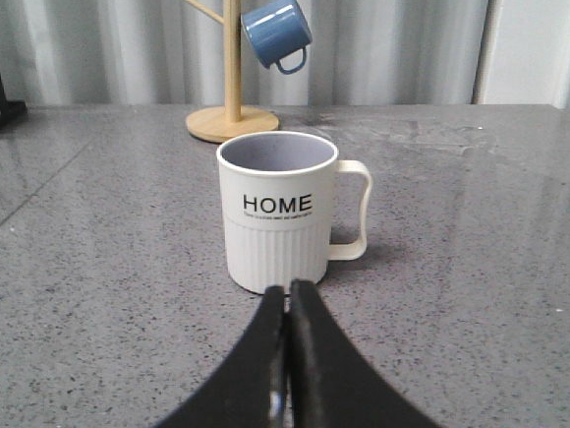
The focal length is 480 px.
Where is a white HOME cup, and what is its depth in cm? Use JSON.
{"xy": [277, 174], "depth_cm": 29.5}
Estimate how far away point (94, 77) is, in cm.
77.8
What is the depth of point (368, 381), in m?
0.074
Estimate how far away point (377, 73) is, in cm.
78.1
